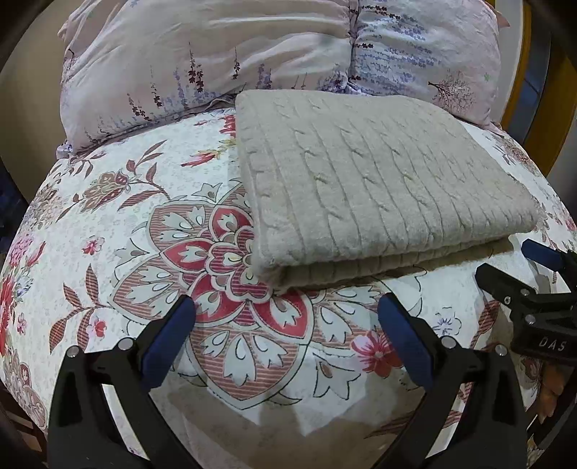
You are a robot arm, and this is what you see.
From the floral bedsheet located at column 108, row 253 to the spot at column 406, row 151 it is 236 millimetres.
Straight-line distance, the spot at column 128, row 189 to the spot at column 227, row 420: 218 millimetres.
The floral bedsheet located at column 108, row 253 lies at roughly 135 millimetres from the camera.
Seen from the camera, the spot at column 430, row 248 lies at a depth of 108 millimetres.
